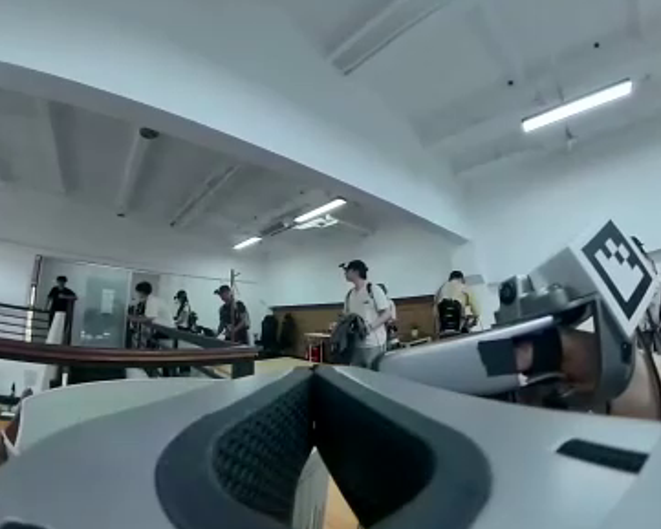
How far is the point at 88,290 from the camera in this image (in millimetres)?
4544

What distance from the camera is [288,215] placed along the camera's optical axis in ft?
15.963

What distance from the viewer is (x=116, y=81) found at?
0.956 meters

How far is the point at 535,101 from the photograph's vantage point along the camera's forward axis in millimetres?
2391

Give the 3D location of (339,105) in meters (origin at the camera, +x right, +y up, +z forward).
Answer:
(0.091, 1.352, 2.124)

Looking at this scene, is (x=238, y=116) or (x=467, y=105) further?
(x=467, y=105)

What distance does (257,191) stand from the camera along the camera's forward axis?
4.490 m

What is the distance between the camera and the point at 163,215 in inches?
205.63

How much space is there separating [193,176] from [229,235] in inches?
68.71

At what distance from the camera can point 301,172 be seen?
184.1 cm

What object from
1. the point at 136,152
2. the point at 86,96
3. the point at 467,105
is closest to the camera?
the point at 86,96

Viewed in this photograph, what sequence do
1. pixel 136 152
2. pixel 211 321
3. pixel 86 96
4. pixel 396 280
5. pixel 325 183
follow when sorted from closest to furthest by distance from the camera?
pixel 86 96
pixel 325 183
pixel 136 152
pixel 396 280
pixel 211 321

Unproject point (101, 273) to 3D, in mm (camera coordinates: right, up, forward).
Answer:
(-4737, -280, 4717)

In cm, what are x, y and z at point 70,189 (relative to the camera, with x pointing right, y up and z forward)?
(-512.9, 139.2, 403.6)

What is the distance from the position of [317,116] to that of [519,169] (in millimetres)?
3138

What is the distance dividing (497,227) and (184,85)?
395.0 centimetres

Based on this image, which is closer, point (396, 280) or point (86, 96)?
point (86, 96)

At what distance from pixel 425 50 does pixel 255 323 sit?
207.74 inches

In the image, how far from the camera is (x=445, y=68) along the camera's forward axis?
230.2cm

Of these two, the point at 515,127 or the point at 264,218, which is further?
the point at 264,218

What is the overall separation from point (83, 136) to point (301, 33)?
11.487 feet

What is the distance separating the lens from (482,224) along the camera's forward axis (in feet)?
12.103

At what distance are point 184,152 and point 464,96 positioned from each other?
12.363ft
